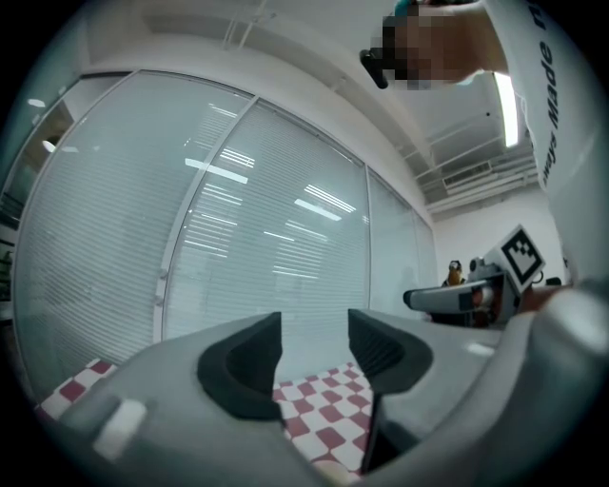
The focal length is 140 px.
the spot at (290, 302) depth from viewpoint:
68.7 cm
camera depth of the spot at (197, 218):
51.6 cm
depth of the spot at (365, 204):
125.6 cm
